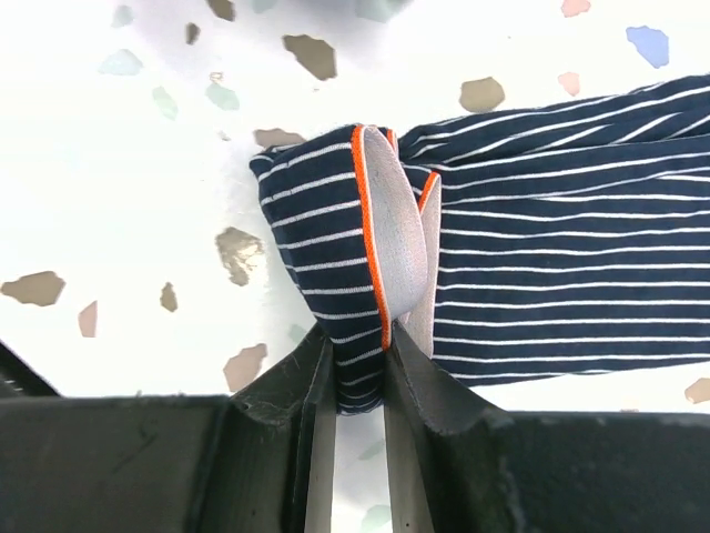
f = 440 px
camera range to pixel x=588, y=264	14.9 cm.
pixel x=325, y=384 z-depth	8.9 cm.
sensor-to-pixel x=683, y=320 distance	15.3 cm.
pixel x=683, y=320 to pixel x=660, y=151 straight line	6.0 cm.
